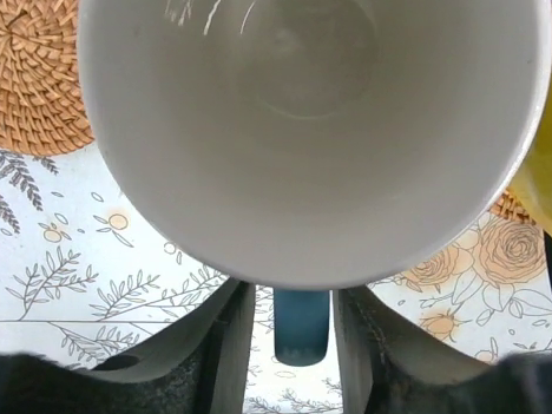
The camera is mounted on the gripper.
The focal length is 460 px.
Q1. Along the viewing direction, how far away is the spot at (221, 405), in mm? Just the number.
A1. 76

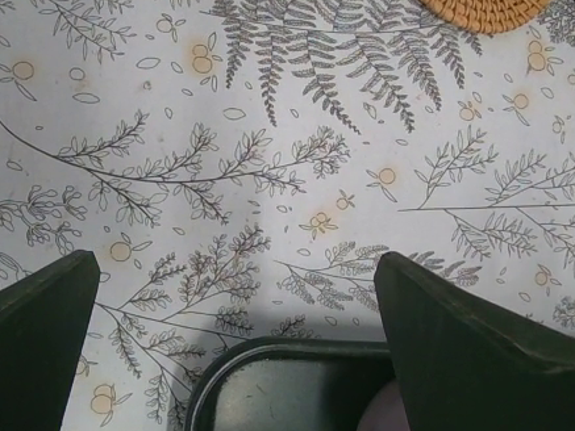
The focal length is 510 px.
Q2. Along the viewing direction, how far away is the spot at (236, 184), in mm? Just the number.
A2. 239

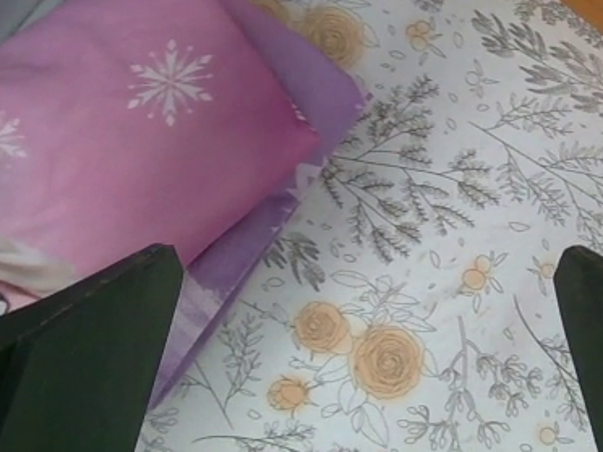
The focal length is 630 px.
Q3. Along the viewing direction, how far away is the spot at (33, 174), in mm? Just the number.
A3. 313

